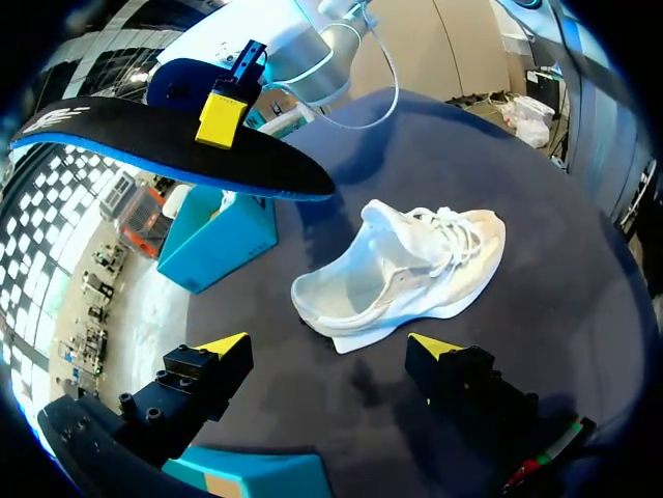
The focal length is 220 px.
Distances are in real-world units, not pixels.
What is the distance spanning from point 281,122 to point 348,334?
1806mm

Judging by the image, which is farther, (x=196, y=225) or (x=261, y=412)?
(x=196, y=225)

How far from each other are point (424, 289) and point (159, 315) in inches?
127.27

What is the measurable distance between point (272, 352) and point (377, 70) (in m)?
2.293

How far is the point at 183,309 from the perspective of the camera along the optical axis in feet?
6.472

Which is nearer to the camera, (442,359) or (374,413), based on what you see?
(442,359)

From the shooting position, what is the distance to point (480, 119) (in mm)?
410

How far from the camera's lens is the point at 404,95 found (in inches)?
26.11

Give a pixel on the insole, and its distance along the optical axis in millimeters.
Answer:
[167, 145], 67 millimeters

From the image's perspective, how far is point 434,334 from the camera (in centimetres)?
24.0

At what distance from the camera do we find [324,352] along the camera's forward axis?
0.293m

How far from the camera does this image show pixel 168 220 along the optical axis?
251.7 cm

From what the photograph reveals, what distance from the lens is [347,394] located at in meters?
0.245

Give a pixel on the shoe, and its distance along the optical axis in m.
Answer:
(404, 272), 0.188 m

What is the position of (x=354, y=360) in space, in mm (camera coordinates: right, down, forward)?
(34, 142, 268)

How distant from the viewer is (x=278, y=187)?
0.098 m

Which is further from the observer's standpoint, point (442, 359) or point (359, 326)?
point (359, 326)

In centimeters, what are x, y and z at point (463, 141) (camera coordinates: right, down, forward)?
(31.5, -26.5, 39.5)

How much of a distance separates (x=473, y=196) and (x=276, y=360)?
1.427ft
